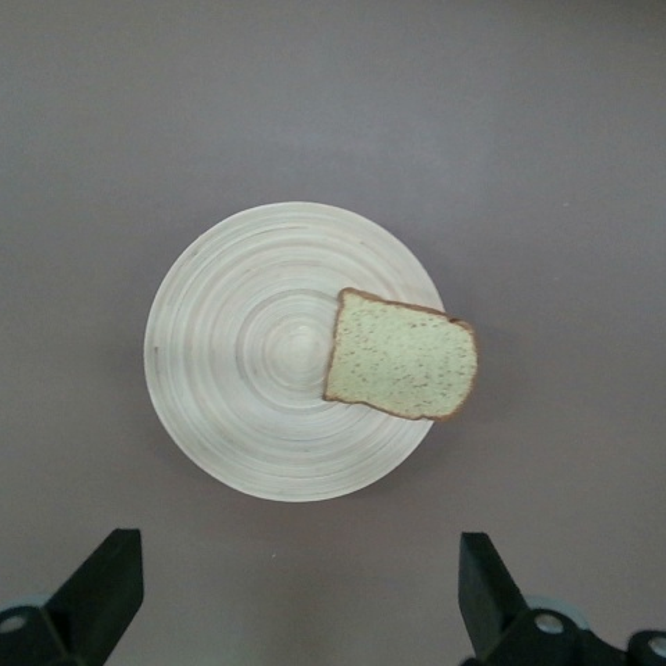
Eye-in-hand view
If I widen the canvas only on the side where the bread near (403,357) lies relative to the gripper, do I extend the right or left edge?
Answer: right
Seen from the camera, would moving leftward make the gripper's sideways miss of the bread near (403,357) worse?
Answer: yes
